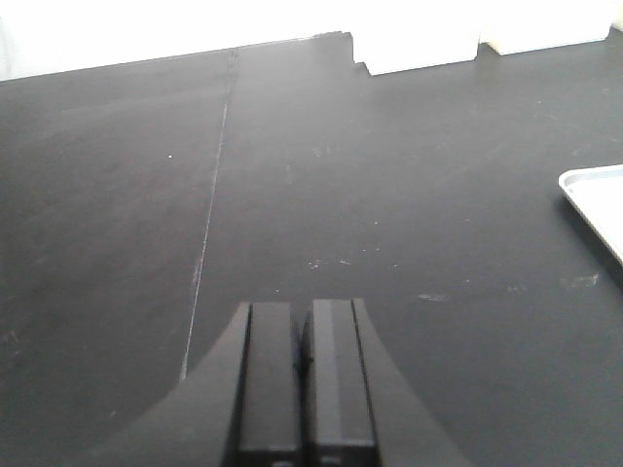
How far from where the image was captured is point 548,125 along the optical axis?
439 mm

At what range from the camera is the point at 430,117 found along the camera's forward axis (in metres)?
0.481

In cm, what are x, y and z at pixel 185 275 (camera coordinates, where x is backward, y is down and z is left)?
(-34.0, 4.5, 8.3)

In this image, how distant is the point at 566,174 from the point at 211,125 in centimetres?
35.2

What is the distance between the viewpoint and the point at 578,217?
13.13 inches

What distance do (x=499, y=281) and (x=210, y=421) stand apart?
0.869ft

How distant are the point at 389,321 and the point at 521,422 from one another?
84 millimetres

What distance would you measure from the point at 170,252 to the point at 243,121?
0.723ft

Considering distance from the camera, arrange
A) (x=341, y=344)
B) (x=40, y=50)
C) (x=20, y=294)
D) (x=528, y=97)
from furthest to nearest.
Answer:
(x=40, y=50) → (x=528, y=97) → (x=20, y=294) → (x=341, y=344)

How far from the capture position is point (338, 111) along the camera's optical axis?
521 millimetres

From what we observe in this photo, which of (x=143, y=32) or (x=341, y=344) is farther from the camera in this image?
(x=143, y=32)

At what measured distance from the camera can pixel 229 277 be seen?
0.333 m

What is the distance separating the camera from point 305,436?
7.6 centimetres

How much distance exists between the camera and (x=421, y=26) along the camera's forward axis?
21.33 inches

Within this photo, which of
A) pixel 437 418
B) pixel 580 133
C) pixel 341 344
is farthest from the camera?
pixel 580 133

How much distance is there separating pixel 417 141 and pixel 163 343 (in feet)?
0.940

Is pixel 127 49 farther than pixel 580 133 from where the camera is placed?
Yes

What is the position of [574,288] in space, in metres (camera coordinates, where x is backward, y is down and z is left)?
(-0.286, 0.045, -0.161)

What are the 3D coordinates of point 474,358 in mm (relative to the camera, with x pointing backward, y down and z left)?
(-258, 78, -92)

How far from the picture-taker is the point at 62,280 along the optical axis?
352 mm

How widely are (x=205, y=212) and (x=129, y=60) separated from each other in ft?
1.578

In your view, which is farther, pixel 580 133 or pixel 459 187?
pixel 580 133

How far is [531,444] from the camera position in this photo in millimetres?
220
